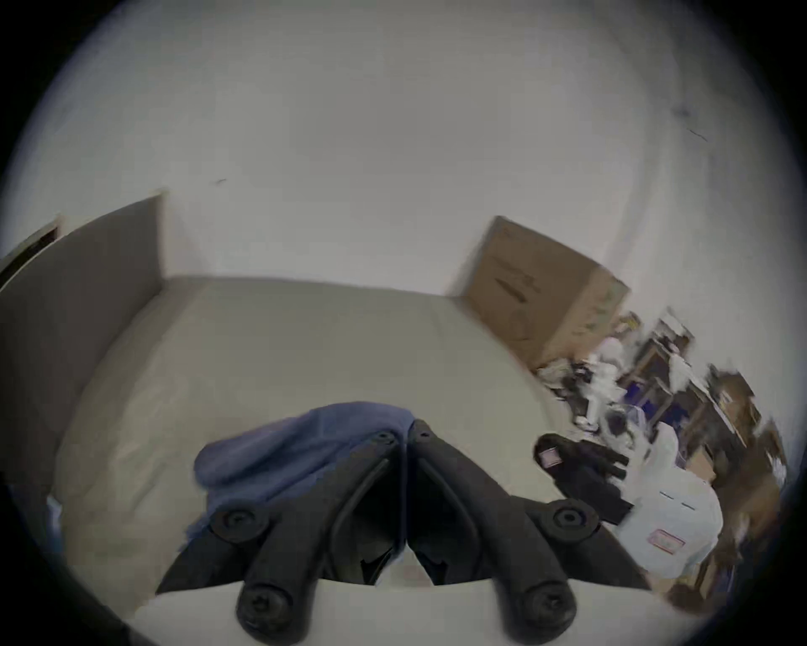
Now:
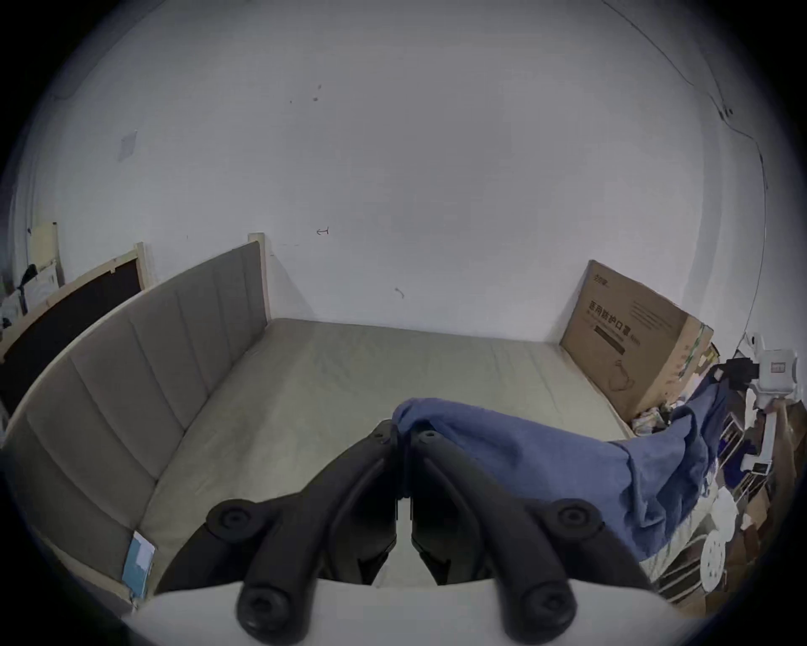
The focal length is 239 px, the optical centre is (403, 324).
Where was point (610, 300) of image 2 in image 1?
[513, 253]
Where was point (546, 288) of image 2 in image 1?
[445, 240]
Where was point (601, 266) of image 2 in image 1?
[508, 222]
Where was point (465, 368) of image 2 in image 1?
[352, 315]
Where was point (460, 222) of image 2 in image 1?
[350, 170]
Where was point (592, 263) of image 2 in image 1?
[498, 218]
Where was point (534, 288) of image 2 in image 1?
[431, 239]
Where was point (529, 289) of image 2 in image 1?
[426, 240]
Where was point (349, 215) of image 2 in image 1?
[242, 166]
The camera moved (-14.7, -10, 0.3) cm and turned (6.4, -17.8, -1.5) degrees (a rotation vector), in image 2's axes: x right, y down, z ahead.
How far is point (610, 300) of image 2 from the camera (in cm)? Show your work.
Match in image 1: (513, 253)
Lens distortion: too large to triangulate
Depth by eye ~ 81.4 cm
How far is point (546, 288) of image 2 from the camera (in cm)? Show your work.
Match in image 1: (445, 240)
Lens distortion: too large to triangulate
Depth by eye ~ 99.1 cm
